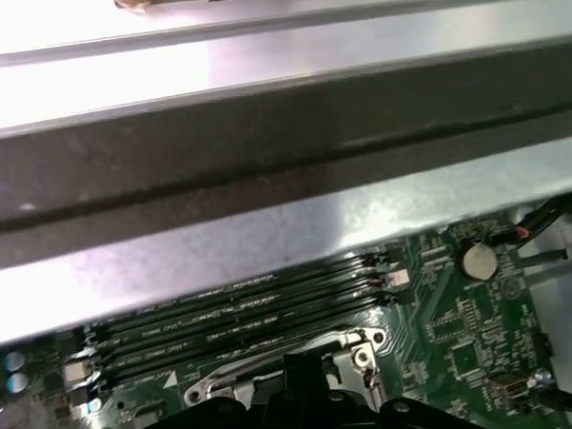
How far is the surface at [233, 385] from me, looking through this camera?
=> 0.172 m
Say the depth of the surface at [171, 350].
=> 0.172 m
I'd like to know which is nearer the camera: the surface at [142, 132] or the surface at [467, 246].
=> the surface at [142, 132]
